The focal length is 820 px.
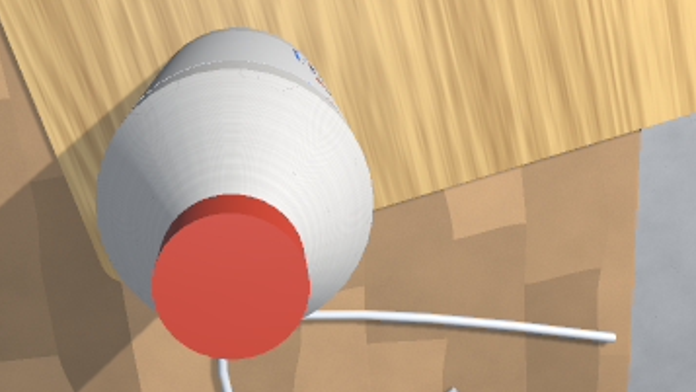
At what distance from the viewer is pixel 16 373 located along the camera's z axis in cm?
33.5

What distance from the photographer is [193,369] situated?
344 mm

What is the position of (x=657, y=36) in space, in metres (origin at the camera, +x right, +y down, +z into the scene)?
(0.116, -0.060, 0.325)

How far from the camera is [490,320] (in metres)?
0.350

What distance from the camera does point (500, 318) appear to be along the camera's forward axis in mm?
353

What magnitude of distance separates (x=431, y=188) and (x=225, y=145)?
0.543ft

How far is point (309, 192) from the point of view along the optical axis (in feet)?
0.592

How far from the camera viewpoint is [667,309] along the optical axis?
112.3cm

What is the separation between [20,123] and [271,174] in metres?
0.173

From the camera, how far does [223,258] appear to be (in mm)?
152

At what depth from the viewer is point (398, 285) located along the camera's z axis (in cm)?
34.4

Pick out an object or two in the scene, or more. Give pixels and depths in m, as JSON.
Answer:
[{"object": "bottle", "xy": [246, 151], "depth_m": 0.177}]

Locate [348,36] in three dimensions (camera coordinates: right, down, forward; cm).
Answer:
(0.0, -5.9, 31.1)
